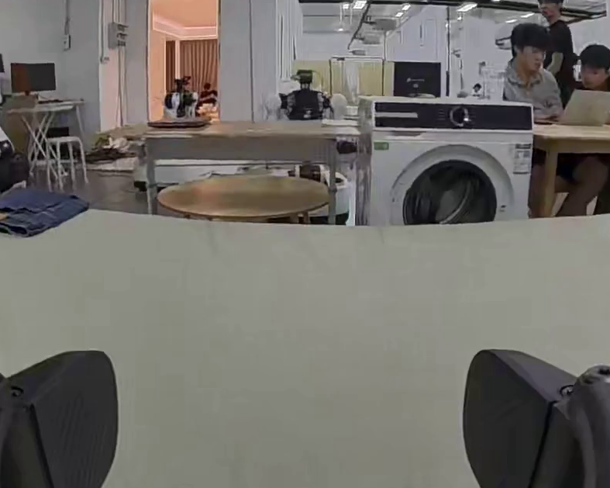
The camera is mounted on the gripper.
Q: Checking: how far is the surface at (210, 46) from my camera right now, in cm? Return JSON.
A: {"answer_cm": 618}
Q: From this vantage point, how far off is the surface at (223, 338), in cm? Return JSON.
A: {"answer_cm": 54}
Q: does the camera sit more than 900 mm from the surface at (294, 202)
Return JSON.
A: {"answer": true}
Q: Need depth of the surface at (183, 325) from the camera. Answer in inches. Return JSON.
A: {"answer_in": 22}
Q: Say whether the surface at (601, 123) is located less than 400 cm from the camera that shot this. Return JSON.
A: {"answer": true}
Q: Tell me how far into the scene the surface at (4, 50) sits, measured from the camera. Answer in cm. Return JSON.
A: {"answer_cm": 411}
